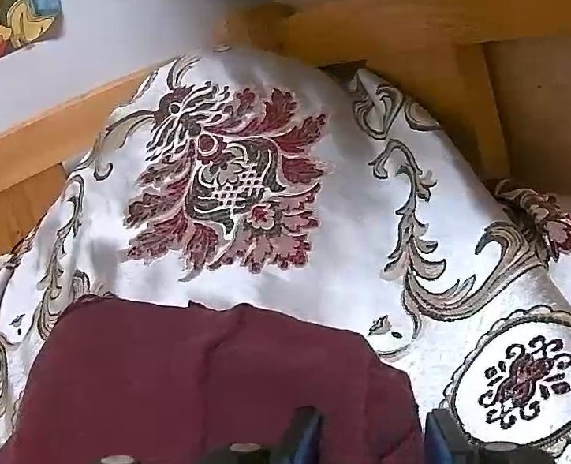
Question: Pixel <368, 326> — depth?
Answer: It's about 29.0 centimetres away.

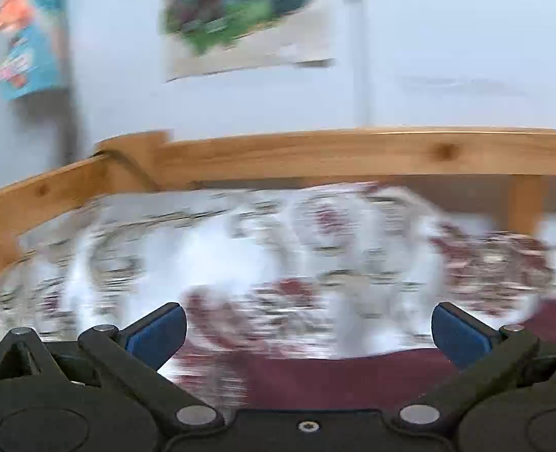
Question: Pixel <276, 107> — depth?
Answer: It's about 56.1 centimetres away.

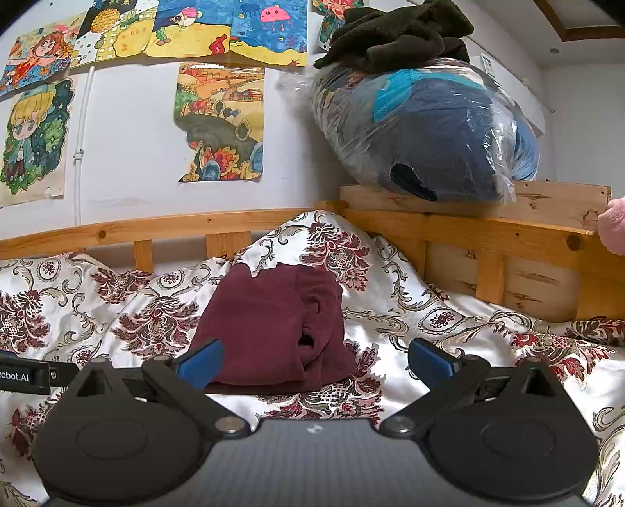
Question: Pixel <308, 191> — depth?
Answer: It's about 86.9 centimetres away.

